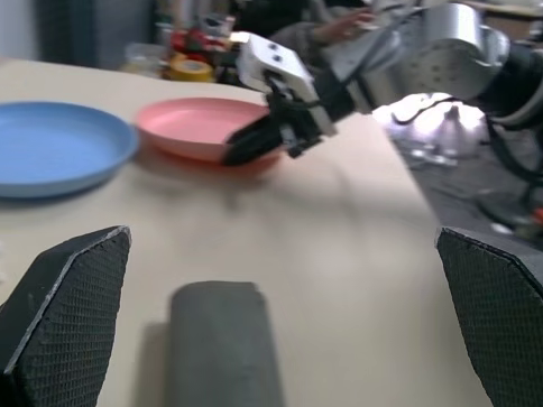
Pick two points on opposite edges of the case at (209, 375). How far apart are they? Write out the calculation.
Real span: about 5.8 cm
Edges: (164, 375), (279, 375)
Apparent span = 279 - 164 = 115 px
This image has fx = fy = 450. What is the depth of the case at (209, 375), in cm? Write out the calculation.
Distance from the camera = focal length * real span / apparent span = 450 * 5.8 / 115 = 22.7 cm
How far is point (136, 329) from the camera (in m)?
0.271
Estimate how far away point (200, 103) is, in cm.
58.4
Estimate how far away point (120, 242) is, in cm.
9.6
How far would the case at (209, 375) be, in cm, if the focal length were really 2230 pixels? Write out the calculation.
Distance from the camera = focal length * real span / apparent span = 2230 * 5.8 / 115 = 112.5 cm
